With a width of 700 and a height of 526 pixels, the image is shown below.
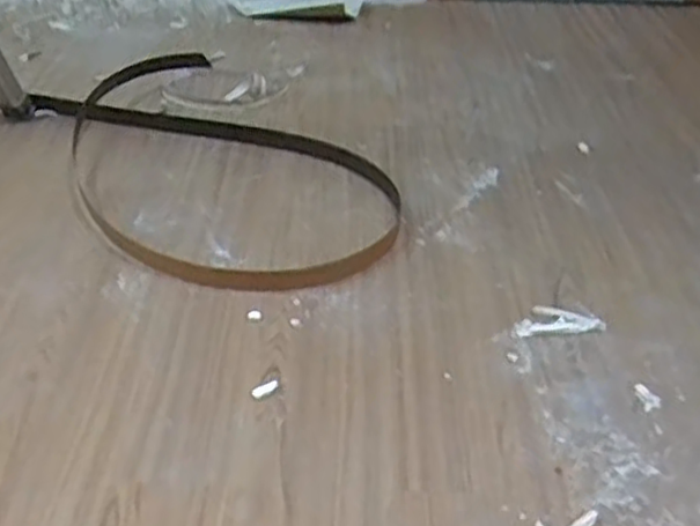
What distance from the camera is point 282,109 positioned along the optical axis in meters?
1.613

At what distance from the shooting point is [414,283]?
46.89 inches

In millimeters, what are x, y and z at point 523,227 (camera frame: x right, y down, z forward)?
(275, -57, 1316)

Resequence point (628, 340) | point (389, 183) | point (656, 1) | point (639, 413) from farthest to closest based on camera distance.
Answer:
point (656, 1) > point (389, 183) > point (628, 340) > point (639, 413)

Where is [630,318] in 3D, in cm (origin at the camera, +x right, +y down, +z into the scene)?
(38.1, 7.5, 112.8)

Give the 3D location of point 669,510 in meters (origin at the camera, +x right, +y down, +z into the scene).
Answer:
(0.340, 0.264, 0.883)

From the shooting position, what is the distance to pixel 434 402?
3.336 feet

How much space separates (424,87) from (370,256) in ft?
2.025

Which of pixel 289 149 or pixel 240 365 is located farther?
pixel 289 149

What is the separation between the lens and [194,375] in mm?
1029

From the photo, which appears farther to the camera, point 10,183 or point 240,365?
point 10,183

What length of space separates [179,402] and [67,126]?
766 millimetres

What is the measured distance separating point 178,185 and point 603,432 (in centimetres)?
79.8

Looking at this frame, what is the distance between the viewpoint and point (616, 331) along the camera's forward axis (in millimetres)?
1108

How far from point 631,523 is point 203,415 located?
0.490 m

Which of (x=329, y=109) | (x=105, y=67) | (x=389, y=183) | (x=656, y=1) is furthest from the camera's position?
(x=656, y=1)

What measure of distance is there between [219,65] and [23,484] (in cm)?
114.5

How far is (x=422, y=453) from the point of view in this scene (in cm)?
94.4

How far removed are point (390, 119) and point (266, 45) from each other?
1.426 ft

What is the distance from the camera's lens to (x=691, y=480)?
917 millimetres

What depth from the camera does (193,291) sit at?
1.155 metres

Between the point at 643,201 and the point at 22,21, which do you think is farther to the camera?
the point at 22,21

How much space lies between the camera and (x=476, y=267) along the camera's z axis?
1.233 m
